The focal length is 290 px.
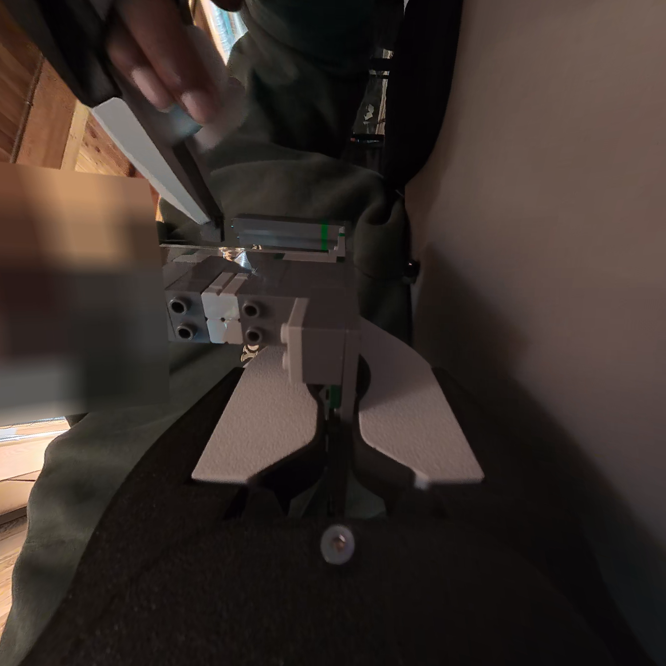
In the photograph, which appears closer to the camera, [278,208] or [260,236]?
[260,236]

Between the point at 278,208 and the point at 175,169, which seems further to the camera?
the point at 278,208

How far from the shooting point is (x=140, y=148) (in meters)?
0.129

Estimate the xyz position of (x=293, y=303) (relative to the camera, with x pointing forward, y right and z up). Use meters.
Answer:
(0.078, -0.011, 0.008)

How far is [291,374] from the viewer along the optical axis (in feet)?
0.241

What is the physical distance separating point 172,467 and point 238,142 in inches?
14.26

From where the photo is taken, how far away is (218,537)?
1.97 inches

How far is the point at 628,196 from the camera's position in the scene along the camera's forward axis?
7.0cm

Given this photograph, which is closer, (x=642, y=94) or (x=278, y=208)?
(x=642, y=94)

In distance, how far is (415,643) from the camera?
0.039 meters

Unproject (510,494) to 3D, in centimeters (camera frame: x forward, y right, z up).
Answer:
(6.0, 3.7, -3.3)

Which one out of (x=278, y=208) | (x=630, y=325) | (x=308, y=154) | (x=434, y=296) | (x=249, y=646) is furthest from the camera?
(x=308, y=154)

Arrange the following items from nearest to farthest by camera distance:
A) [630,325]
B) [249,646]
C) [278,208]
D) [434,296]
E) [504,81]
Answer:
[249,646] → [630,325] → [504,81] → [434,296] → [278,208]

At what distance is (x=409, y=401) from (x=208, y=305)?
61 millimetres

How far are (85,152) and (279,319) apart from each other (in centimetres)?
443.9

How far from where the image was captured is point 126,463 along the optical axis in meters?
0.247

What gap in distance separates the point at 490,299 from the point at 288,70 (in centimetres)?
33.3

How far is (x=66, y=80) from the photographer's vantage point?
113 mm

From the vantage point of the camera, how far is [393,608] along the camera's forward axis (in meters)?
0.042

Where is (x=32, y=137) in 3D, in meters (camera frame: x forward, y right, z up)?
(2.526, -2.520, 1.639)

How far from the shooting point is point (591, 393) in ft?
0.250

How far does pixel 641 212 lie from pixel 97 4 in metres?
0.179

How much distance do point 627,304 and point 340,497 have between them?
0.094m
